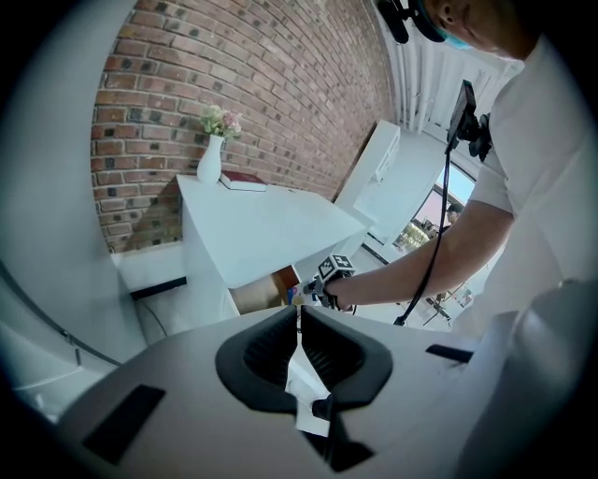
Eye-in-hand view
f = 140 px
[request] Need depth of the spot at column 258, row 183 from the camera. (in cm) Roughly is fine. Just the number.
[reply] 70
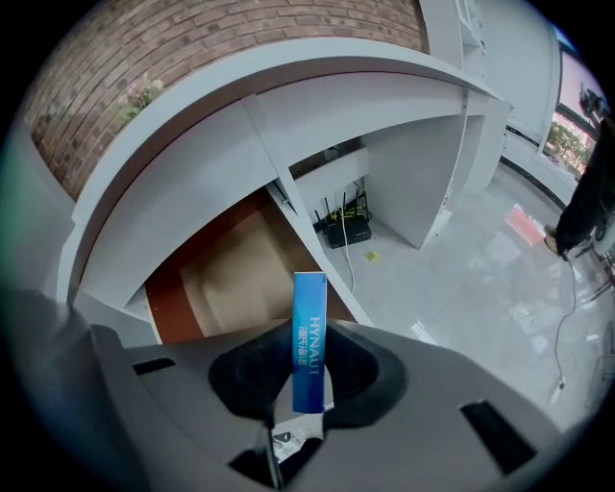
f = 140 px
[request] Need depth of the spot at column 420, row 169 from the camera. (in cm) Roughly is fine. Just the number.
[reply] 46
